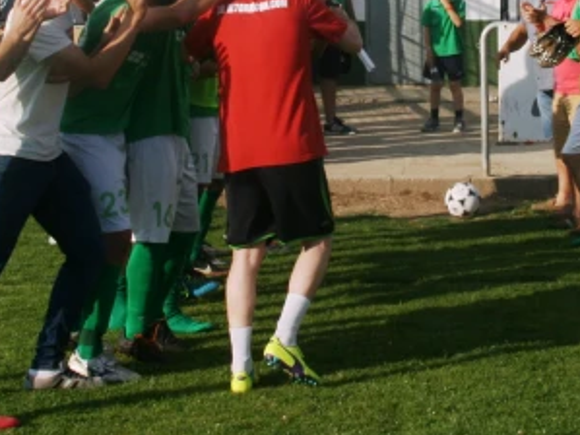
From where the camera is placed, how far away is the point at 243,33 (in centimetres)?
684

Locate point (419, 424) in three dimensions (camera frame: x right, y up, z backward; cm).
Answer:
(49, -77, -637)

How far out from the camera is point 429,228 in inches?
432

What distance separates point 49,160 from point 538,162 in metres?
6.54

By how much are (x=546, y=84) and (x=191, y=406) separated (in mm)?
6245

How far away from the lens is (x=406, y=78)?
18.3m

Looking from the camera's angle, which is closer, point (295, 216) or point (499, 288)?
point (295, 216)

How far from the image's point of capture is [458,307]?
8.53m

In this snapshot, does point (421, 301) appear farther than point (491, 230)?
No

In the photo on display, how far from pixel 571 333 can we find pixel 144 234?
6.67ft

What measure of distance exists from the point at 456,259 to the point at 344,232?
1.23 metres

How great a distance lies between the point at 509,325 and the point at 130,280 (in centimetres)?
183

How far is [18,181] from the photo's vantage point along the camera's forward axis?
6848mm

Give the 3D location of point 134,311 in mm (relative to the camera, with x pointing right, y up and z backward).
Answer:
(-676, -410, -7580)

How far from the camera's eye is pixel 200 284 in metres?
9.34

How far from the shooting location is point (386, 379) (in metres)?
7.09

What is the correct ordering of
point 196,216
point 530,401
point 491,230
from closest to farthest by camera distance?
point 530,401 < point 196,216 < point 491,230

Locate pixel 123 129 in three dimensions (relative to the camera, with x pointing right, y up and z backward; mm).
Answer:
(-716, 382, -7403)

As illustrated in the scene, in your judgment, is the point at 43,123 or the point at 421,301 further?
the point at 421,301

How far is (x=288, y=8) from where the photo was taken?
6.80 meters

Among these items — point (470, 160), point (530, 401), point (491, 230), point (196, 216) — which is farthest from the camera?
point (470, 160)

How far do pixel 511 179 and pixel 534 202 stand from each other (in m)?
0.25

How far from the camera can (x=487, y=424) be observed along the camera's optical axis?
6322 mm
